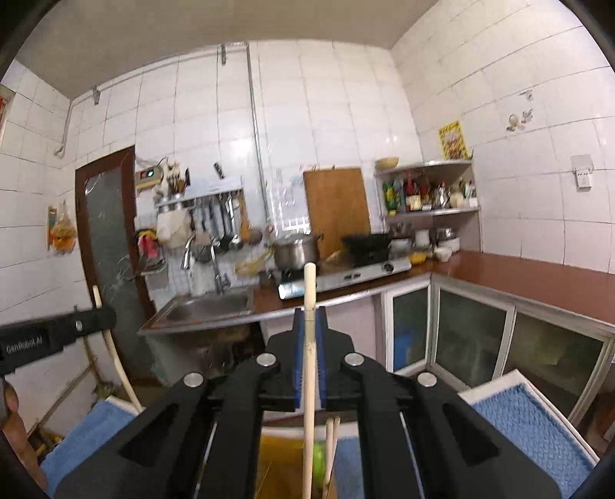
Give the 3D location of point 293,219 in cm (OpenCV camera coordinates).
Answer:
(-9.5, -22.0, 157.0)

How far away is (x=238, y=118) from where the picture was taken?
141.4 centimetres

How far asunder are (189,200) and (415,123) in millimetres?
1923

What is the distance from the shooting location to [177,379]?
1.00 metres

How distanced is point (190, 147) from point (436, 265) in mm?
1771

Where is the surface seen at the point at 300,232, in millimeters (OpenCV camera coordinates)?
(-55, -137, 1587)

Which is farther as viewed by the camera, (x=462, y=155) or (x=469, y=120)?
(x=462, y=155)

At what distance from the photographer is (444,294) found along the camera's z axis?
108.8cm

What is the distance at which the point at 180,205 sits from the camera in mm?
1319

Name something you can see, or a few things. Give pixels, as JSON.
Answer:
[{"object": "basket", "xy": [276, 460]}, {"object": "green utensil", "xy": [319, 458]}]

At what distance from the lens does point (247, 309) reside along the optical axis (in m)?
1.05

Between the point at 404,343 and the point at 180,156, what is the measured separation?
73.21 inches

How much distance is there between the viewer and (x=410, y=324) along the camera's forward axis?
3.903 ft

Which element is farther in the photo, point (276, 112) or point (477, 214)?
point (276, 112)

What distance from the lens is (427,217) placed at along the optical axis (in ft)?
5.76

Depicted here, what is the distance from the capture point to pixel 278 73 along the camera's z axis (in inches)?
56.49

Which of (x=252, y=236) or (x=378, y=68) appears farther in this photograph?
(x=378, y=68)

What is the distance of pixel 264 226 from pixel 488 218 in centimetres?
152.4
